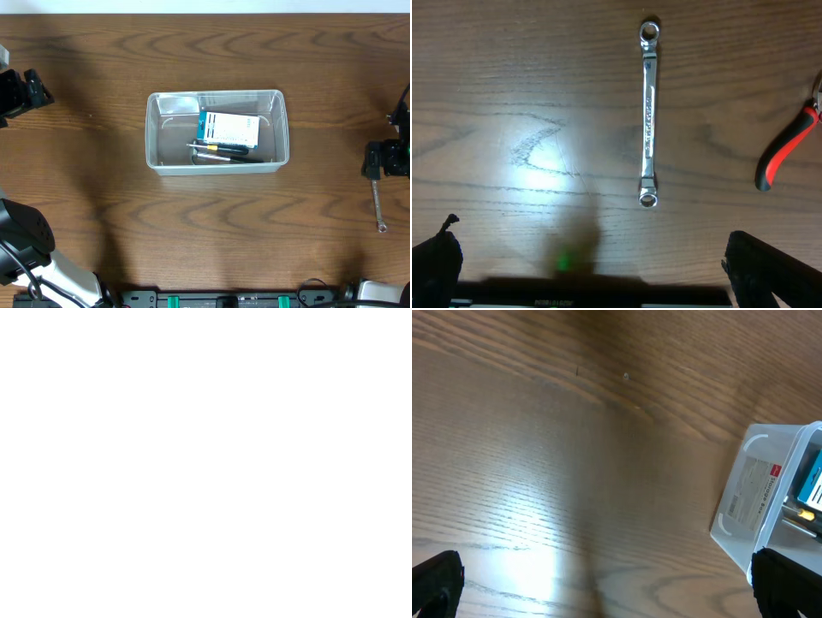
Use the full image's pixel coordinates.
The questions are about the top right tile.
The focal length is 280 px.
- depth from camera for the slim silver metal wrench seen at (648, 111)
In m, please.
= 0.241
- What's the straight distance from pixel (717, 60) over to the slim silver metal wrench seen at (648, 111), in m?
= 0.067
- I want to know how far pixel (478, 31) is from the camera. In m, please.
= 0.214
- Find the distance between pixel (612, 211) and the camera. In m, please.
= 0.290
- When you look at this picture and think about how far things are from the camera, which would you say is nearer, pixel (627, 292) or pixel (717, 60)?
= pixel (717, 60)
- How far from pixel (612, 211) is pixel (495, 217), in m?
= 0.128
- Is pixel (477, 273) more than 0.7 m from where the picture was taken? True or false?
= false
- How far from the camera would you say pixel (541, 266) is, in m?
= 0.320
